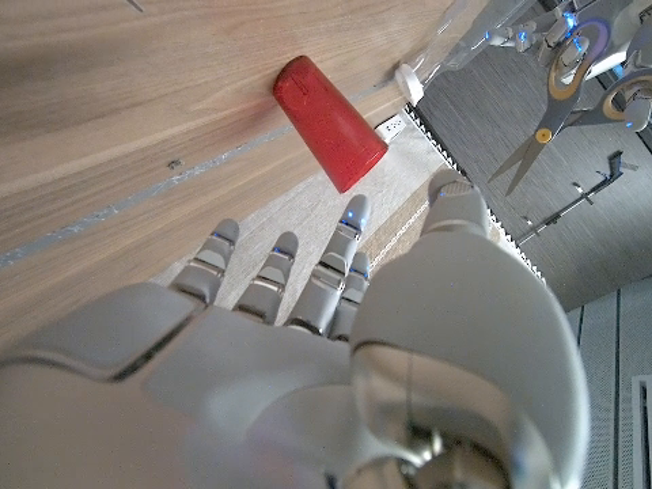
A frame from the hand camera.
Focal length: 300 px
[request] checking depth order, the spot at 564,262 or the spot at 21,239 nearer the camera?
[reply] It's the spot at 21,239.
[request] Which is farther away in this picture, the spot at 40,283 or the spot at 586,137?
[reply] The spot at 586,137, by depth.
[request] What's the extra depth of the spot at 587,223 beyond the spot at 389,124?
[reply] Close to 0.651m.
[request] Depth reading at the spot at 408,120?
[reply] 1.094m, roughly.
[request] Can you measure the spot at 564,262 to the spot at 389,124?
[reply] Somewhere around 1.557m.
